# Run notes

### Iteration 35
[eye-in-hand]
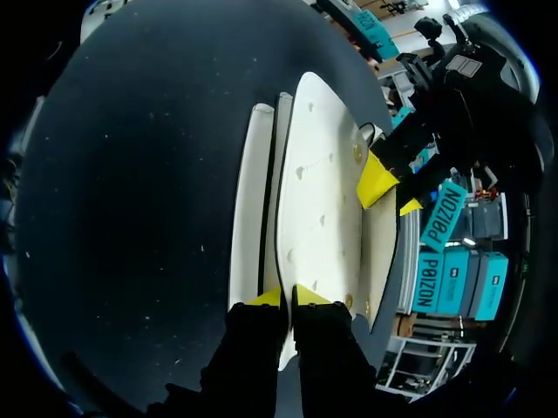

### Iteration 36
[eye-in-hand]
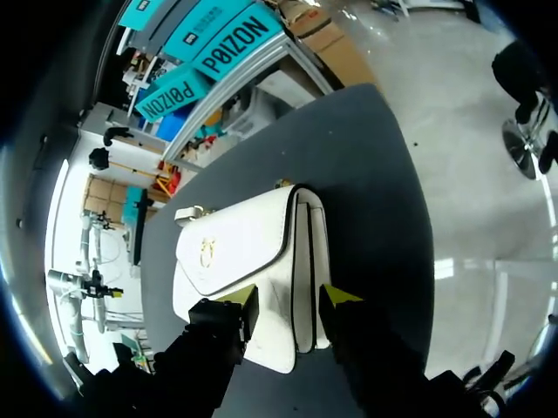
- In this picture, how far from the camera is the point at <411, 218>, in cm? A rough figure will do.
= 12
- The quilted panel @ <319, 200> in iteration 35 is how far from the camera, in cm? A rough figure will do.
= 13
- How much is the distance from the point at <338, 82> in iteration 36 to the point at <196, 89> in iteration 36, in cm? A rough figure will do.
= 59
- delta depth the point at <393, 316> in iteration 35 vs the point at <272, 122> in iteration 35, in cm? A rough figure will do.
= 29
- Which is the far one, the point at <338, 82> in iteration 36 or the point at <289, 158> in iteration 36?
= point at <338, 82> in iteration 36
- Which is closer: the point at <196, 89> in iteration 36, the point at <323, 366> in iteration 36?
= point at <323, 366> in iteration 36
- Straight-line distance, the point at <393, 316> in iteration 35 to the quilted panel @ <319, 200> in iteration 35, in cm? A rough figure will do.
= 53
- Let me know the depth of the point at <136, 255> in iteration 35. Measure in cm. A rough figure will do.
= 8
